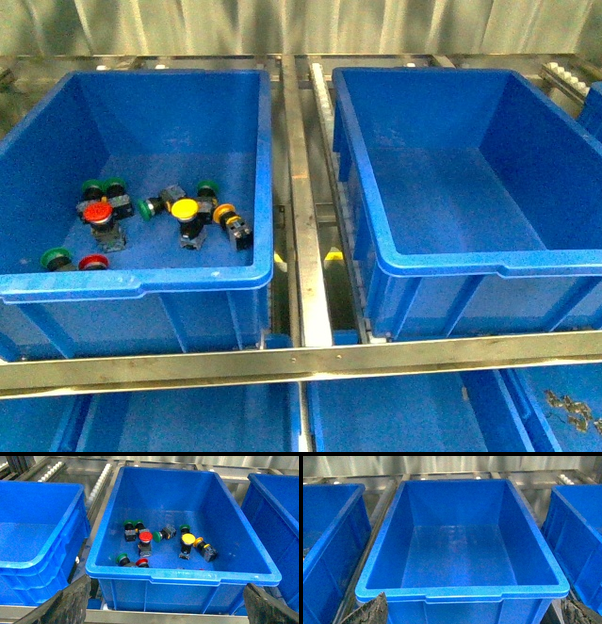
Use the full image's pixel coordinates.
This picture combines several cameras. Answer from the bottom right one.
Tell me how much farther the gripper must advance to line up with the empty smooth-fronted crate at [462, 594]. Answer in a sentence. Along the gripper's pointing direction, the empty smooth-fronted crate at [462, 594] lies ahead of the fingertips by 0.189 m.
